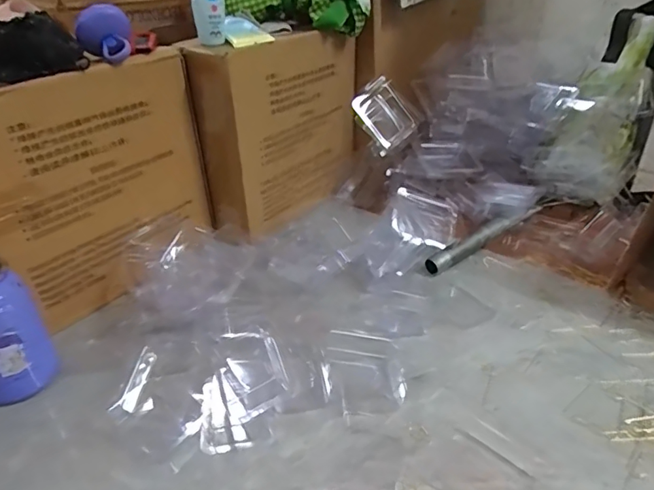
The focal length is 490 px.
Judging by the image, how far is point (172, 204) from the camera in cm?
66.4

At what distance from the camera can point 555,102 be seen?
785mm

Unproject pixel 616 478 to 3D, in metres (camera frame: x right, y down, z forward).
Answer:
(0.234, 0.189, 0.401)

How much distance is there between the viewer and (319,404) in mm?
473

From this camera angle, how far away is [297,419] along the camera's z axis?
0.460 meters

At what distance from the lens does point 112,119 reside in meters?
0.560

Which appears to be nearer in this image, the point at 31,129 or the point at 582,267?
the point at 31,129

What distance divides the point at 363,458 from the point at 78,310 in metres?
0.392

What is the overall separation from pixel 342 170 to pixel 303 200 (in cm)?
11.0

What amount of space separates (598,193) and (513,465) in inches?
21.22

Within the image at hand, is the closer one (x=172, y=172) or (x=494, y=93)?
(x=172, y=172)

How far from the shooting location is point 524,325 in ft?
1.866

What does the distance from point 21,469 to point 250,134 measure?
44.4 cm

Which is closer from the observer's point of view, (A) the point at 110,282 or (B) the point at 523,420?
(B) the point at 523,420

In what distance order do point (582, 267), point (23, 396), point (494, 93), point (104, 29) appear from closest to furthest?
point (23, 396)
point (104, 29)
point (582, 267)
point (494, 93)

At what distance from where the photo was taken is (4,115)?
461mm

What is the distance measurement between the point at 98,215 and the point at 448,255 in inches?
17.48

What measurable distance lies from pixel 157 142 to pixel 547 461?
0.546 meters

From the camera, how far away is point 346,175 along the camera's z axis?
0.870 metres

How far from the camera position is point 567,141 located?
792mm

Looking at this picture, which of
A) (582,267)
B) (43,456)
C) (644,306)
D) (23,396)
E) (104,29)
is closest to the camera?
(43,456)

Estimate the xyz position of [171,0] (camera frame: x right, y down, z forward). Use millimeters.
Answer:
(-249, -393, 778)

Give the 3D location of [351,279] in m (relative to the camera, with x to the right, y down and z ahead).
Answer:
(0.031, 0.043, 0.617)
